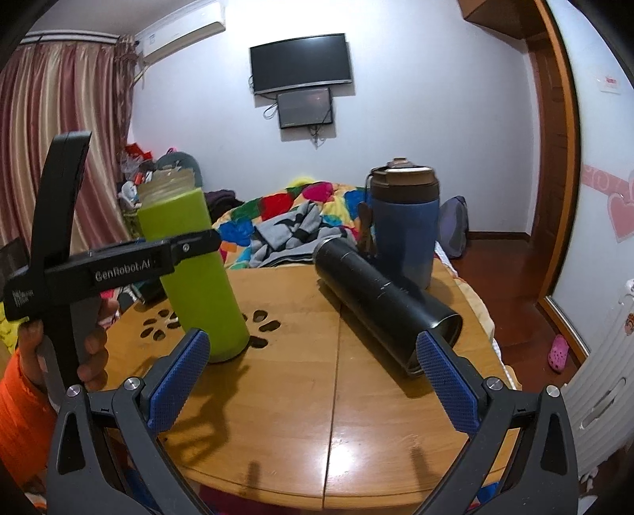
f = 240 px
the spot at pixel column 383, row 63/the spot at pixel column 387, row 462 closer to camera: spot at pixel column 387, row 462
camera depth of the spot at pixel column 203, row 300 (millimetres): 197
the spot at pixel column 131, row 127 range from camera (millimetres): 1714
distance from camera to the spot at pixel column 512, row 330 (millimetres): 965
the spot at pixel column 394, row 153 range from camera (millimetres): 1684
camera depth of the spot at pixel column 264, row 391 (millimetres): 192
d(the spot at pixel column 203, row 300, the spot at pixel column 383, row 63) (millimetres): 2029
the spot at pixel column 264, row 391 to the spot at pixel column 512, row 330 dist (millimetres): 1403
